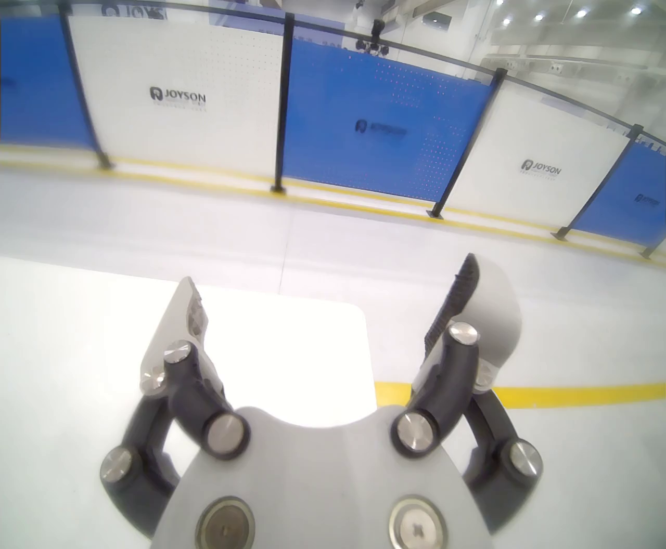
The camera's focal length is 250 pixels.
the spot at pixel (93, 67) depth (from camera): 1.5 m
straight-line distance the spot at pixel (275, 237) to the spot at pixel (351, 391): 1.4 m
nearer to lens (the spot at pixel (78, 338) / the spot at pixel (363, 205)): The spot at pixel (78, 338)
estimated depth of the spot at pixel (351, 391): 0.4 m
